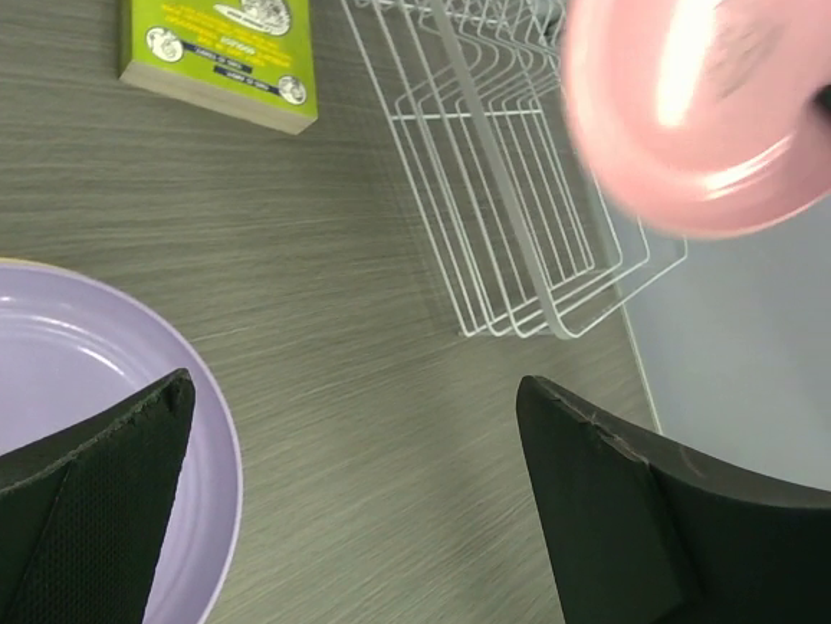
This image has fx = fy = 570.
Q1. Which way is the green-white booklet from the gripper, left or right?
a) right
b) left
A1. b) left

Q2. Figure out the distance from the fingertips to the lilac plate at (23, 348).
a) 19.1 cm
b) 10.2 cm
A2. a) 19.1 cm

Q3. how much further forward from the jaw tips to the green-white booklet
a) 48.0 cm
b) 29.3 cm
A3. b) 29.3 cm

